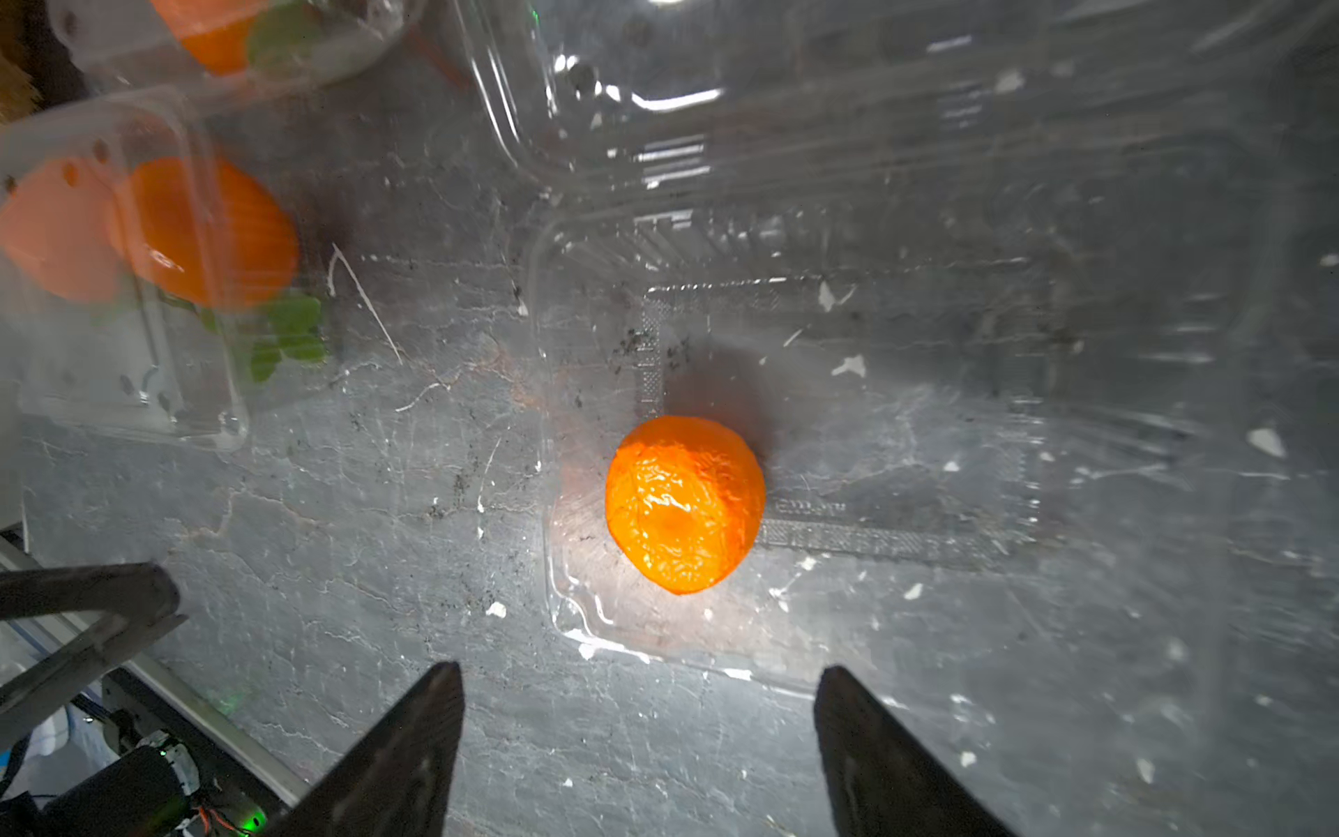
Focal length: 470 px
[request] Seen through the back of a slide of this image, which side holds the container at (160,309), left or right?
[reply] Right.
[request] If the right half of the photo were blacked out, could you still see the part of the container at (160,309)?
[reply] Yes.
